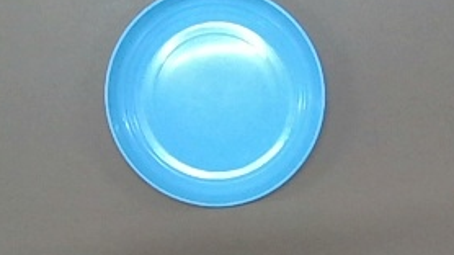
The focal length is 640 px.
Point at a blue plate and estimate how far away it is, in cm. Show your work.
Location: (214, 90)
Edge pixels: (105, 96), (324, 96)
Apparent span = 324 − 105 = 219 px
True span ≈ 19.8 cm
Depth = focal length × true span ÷ apparent span = 640 × 19.8 ÷ 219 = 57.9 cm
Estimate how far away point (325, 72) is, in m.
0.594
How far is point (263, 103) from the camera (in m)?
0.591
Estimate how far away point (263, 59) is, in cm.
58.3
